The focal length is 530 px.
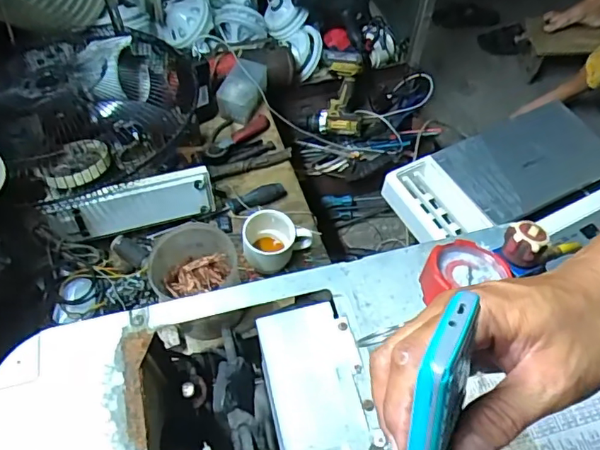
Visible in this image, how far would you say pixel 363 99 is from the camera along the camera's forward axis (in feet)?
4.853

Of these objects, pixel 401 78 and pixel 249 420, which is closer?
pixel 249 420

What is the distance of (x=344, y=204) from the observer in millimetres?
1462

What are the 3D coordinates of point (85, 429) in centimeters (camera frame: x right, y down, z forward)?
(-17.2, 16.5, 42.8)

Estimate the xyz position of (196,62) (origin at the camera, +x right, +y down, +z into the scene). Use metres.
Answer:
(-0.211, -0.331, 1.079)

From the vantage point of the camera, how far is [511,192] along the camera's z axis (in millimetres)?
1035

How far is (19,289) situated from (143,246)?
223 mm

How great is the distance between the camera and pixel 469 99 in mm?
1748

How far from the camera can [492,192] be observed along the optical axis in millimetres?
1041

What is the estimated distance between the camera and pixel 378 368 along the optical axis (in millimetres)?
277

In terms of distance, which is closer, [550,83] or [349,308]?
[349,308]

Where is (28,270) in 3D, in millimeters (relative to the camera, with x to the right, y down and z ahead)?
(-475, 80, 932)

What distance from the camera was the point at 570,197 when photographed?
104.0cm

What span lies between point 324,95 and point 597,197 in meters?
0.764

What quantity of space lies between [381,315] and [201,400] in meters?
0.207

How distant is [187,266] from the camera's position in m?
0.892

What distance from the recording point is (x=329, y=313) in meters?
0.487

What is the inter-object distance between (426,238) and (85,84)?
72.7cm

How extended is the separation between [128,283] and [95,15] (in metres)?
0.682

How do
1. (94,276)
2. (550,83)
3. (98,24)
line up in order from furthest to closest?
(550,83) > (98,24) > (94,276)

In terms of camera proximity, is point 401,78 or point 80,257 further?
point 401,78

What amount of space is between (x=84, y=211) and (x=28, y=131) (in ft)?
0.814

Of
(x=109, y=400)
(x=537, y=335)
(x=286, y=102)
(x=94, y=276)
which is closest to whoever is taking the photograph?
(x=537, y=335)
